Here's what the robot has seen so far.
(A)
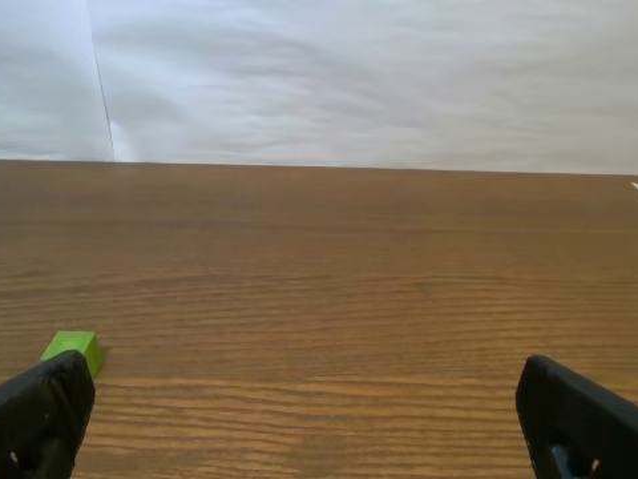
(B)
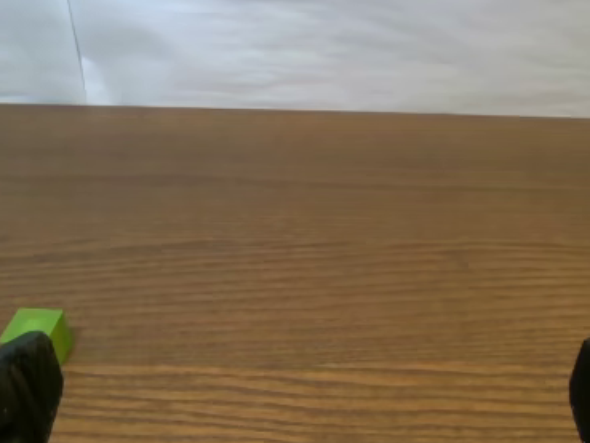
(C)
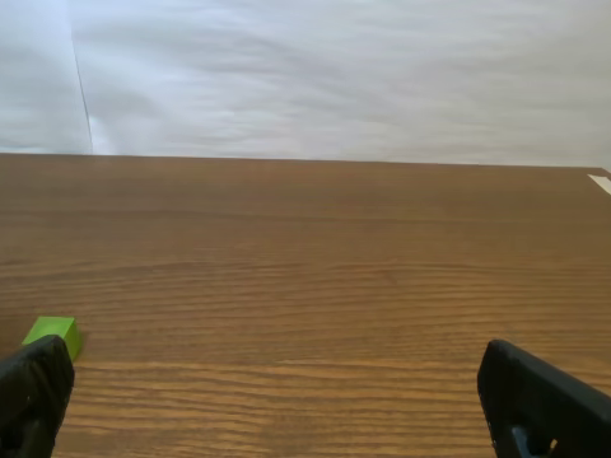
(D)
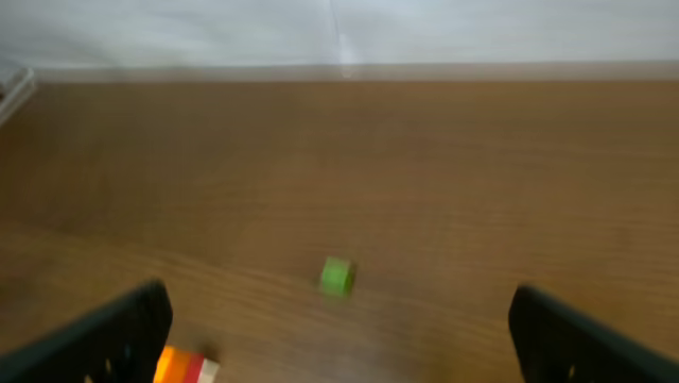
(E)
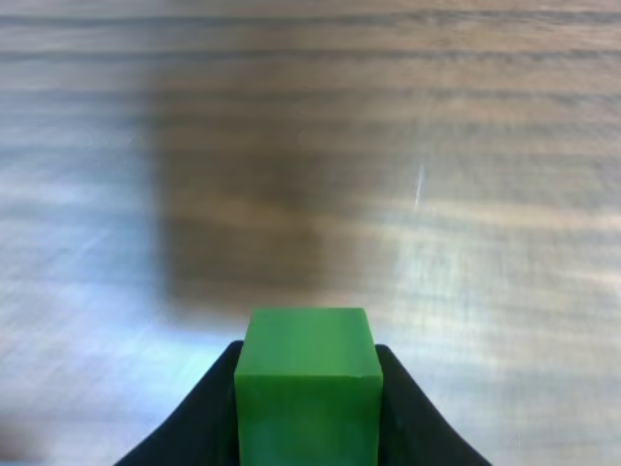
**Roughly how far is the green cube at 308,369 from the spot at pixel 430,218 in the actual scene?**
It comes to 3 inches.

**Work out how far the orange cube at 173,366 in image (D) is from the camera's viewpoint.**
12 inches.

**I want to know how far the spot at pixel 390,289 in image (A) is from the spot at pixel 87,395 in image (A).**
Best guess: 13 inches.

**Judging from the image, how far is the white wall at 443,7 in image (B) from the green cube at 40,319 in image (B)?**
Straight line: 20 inches.

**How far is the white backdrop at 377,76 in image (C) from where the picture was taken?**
Estimated at 23 inches.

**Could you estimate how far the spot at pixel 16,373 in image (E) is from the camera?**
Estimated at 5 inches.

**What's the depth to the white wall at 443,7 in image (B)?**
The white wall at 443,7 in image (B) sits about 22 inches away.

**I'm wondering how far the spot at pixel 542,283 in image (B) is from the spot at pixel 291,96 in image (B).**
Estimated: 15 inches.

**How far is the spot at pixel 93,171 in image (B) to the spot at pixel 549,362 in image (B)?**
It's about 16 inches.

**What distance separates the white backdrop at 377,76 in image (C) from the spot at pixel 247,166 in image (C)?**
My estimate is 9 inches.

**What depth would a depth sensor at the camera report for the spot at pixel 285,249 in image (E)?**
It's about 5 inches away.

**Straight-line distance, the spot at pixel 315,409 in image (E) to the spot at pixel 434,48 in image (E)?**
roughly 4 inches

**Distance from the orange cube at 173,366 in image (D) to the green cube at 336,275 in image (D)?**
Somewhere around 7 inches.

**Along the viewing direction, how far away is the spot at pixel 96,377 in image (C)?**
Maybe 11 inches.

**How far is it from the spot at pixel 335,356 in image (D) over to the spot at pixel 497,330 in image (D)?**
Best guess: 6 inches.

